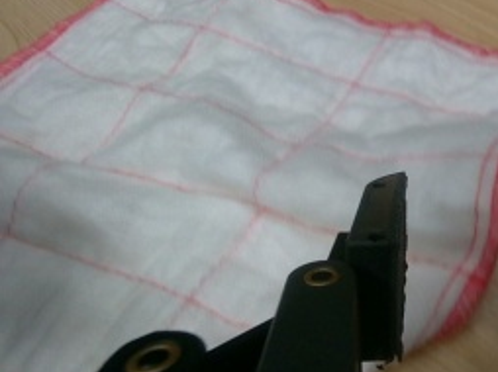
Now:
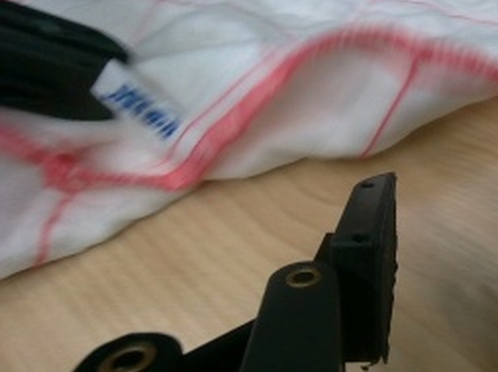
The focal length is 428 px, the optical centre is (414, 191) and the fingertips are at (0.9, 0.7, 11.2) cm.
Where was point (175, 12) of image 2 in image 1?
[156, 103]
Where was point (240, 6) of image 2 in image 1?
[219, 102]
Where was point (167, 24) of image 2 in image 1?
[147, 120]
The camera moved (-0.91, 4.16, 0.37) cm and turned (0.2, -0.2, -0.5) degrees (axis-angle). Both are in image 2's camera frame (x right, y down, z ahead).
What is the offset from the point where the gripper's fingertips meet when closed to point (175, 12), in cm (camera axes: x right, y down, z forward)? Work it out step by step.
Same point in image 1: (156, 103)
Lens distortion: small
Corrected for the turn = (156, 103) rotated by (-0.2, 0.2, 0.5) degrees = (159, 103)
Parallax in y = 103 - 12 = 91 px
Pixels from centre = 103 - 191 = -88 px
Depth = (focal length × move down - pixels from centre × move ahead) / parallax = (428 × 4.16 - (-88) × 0.37) / 91 = (1780.48 - (-32.56)) / 91 = 1813.04 / 91 = 19.9 cm
Right of the camera ≈ -11.3 cm
Down from the camera ≈ -8.4 cm
From the fingertips = (right, down, depth) - fingertips = (-11.3, -8.4, 19.9) - (0.9, 0.7, 11.2) = (-12.2, -9.1, 8.7) cm
Is that point where the fingertips would close? no
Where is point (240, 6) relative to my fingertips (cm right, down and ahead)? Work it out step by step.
Same point in image 1: (219, 102)
Lens distortion: small
Corrected for the turn = (219, 102) rotated by (-0.2, 0.2, 0.5) degrees = (222, 102)
Parallax in y = 102 - 6 = 96 px
Pixels from centre = 102 - 191 = -89 px
Depth = (focal length × move down - pixels from centre × move ahead) / parallax = (428 × 4.16 - (-89) × 0.37) / 96 = (1780.48 - (-32.93)) / 96 = 1813.41 / 96 = 18.9 cm
Right of the camera = (x - centre x) × depth / focal length = (240 - 414) × 18.9 / 428 = -7.7 cm
Down from the camera = (y - centre y) × depth / focal length = (6 - 191) × 18.9 / 428 = -8.2 cm
From the fingertips = (right, down, depth) - fingertips = (-7.7, -8.2, 18.9) - (0.9, 0.7, 11.2) = (-8.6, -8.9, 7.7) cm
Is that point where the fingertips would close? no
